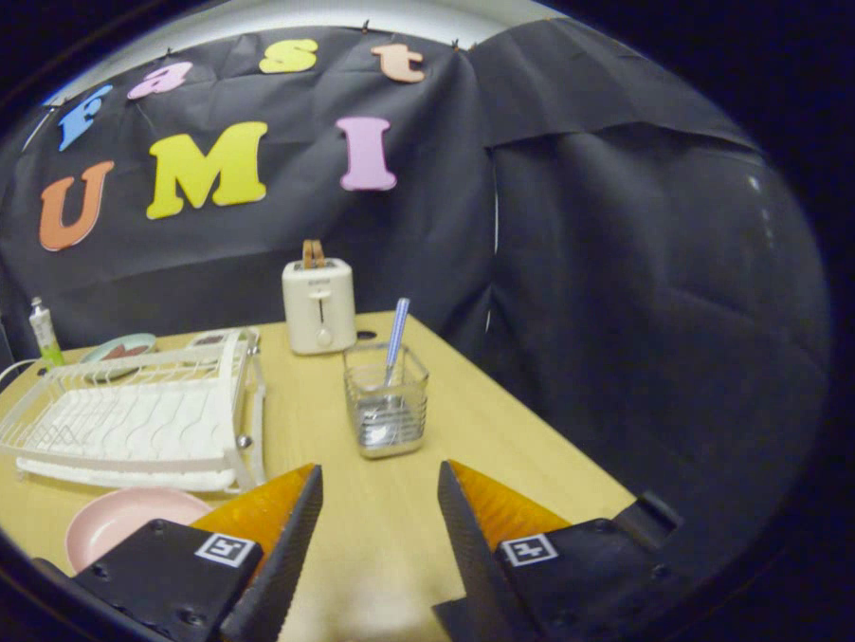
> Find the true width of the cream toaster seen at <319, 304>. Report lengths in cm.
11.6 centimeters
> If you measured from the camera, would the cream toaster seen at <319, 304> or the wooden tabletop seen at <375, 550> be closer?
the wooden tabletop
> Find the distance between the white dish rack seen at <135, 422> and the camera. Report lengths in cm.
30.5 centimeters
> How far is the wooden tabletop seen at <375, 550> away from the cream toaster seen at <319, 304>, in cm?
41.6 centimeters
